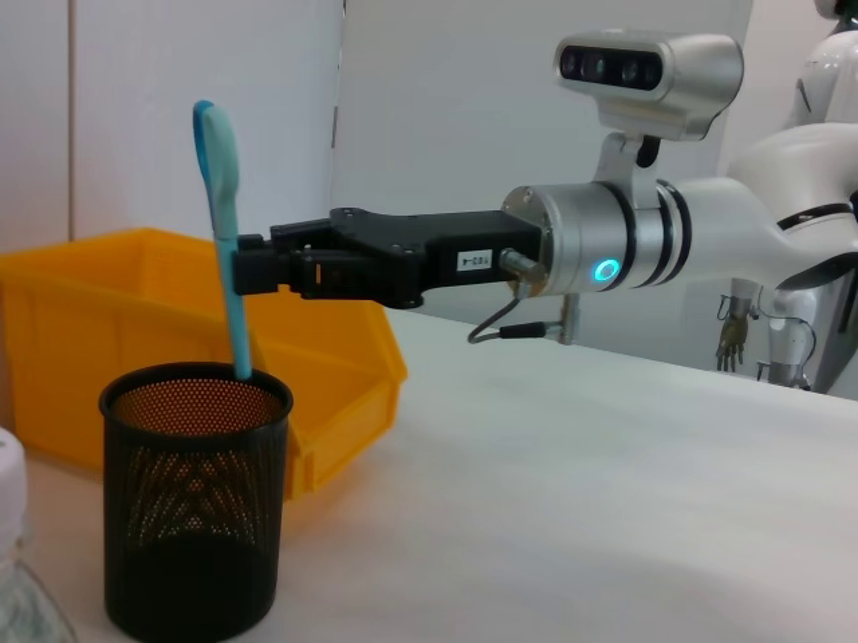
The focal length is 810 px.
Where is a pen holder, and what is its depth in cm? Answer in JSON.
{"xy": [195, 523], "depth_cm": 34.5}
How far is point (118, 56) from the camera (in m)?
0.540
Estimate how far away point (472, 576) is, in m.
0.433
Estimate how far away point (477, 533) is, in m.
0.472
